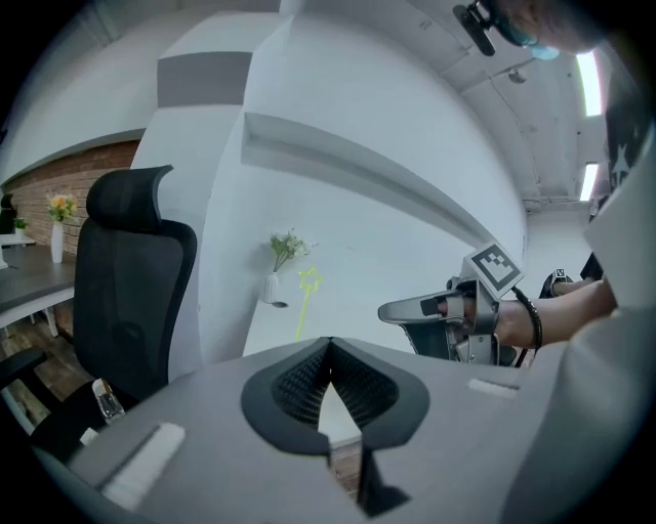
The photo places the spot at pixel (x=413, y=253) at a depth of 0.906 metres.
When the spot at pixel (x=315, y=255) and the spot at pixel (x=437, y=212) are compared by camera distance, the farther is the spot at pixel (x=437, y=212).
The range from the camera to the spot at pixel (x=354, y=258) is 0.772 metres.
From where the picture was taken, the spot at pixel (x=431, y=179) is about 0.708 metres away.
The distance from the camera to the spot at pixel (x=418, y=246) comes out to 0.916 metres.
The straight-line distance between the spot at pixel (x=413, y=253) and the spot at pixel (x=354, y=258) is 0.432 metres.
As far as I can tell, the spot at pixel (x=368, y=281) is 0.812 metres from the camera.
